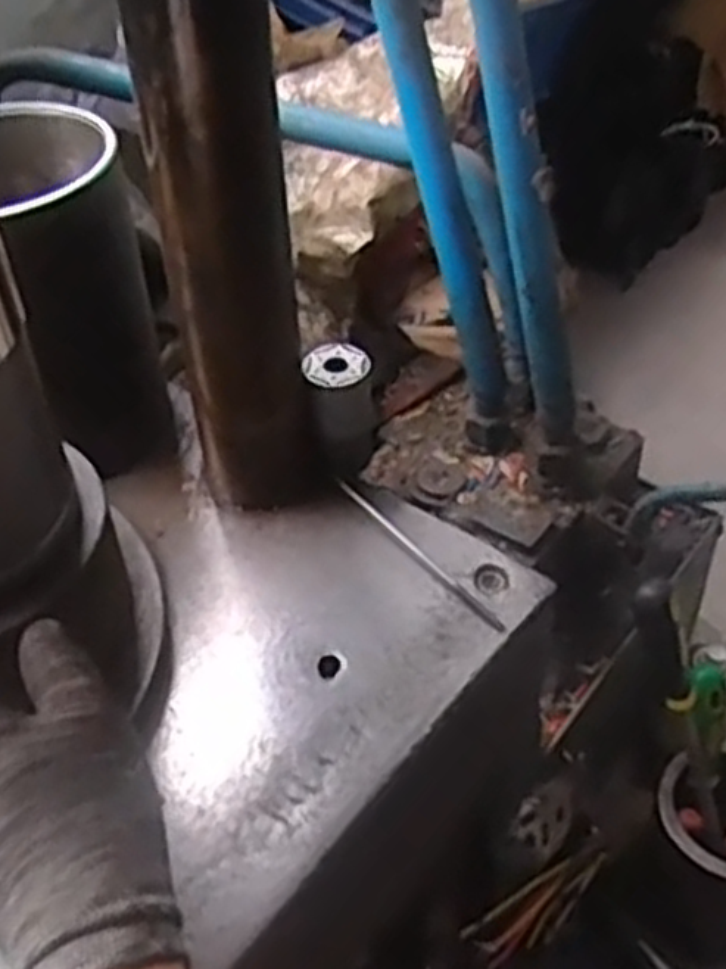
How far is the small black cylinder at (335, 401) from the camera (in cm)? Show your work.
Endpoints: (326, 343), (358, 473)
True size ≈ 7.9 cm
Apparent size = √((358 - 326)² + (473 - 343)²) = 134 px
Focal length ≈ 1070 px
Distance from the camera = focal length · true size / apparent size = 1070 · 7.9 / 134 = 63.1 cm
